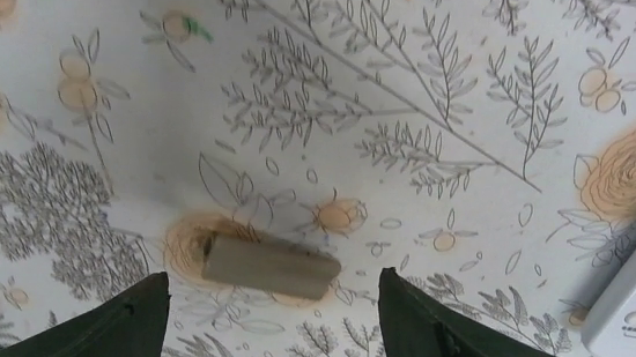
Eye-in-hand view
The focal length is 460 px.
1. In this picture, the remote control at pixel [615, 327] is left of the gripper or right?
From what I can see, right.
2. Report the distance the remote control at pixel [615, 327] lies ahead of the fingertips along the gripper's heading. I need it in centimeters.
Still 1.0 centimeters.
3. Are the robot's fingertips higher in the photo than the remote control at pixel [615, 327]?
Yes.
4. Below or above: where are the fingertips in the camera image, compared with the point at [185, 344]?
The fingertips appear above the point at [185, 344] in the camera image.
